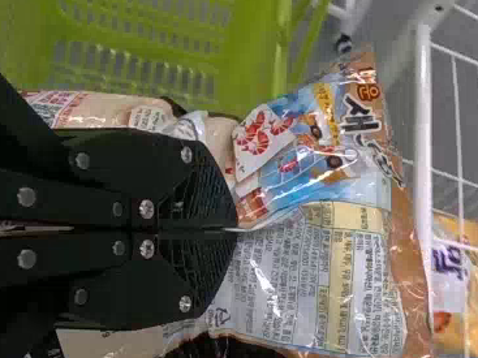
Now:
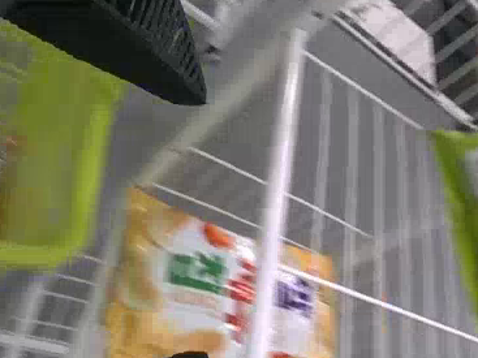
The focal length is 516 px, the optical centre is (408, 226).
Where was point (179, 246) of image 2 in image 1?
[345, 226]
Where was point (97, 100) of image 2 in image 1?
hidden
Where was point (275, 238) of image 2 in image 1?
[426, 215]
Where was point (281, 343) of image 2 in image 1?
[443, 303]
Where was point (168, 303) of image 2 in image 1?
hidden
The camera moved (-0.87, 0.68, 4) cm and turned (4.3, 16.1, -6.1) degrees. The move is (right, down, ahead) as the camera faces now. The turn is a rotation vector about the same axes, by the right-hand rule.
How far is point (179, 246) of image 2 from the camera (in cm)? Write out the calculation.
Same point in image 1: (345, 226)
Lens distortion: small
Without the rotation = (345, 226) rotated by (-4.3, -16.1, 6.1) degrees = (186, 251)
Parallax in x = 186 - 179 = 7 px, too small to triangulate
Depth ≈ 45.4 cm
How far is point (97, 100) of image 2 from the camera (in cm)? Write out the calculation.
Same point in image 1: hidden, so can't triangulate
Depth ≈ 33.9 cm
